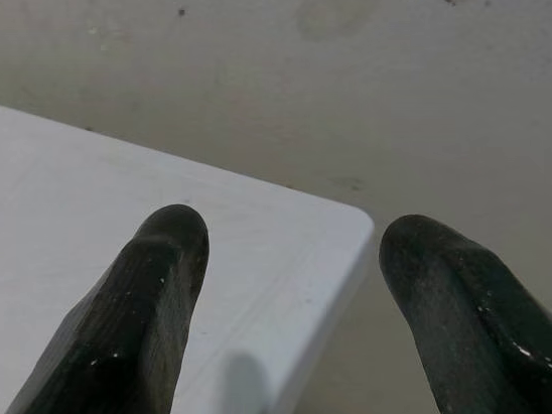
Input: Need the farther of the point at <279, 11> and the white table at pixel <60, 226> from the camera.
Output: point at <279, 11>
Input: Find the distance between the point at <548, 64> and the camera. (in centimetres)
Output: 32.5
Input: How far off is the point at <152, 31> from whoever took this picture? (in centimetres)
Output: 47.6
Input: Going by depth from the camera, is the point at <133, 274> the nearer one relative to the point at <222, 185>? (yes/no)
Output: Yes.
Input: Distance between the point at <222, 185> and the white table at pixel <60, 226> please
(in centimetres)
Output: 13.0
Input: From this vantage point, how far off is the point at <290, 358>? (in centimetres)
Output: 20.1
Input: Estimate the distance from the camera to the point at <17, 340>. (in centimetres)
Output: 19.7
